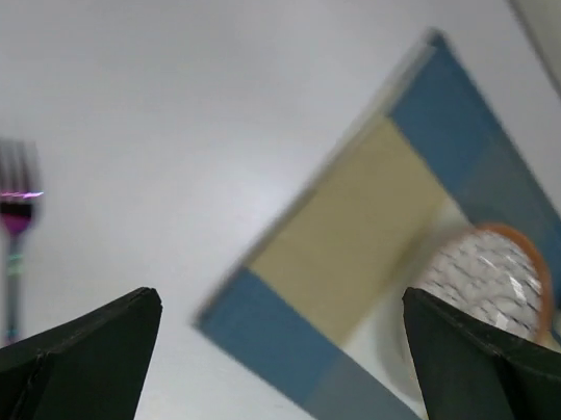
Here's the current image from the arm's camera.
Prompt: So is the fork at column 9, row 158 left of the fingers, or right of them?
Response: left

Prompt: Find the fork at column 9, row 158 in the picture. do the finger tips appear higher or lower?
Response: lower

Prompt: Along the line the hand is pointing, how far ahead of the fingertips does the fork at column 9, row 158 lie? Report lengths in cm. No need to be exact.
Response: 14

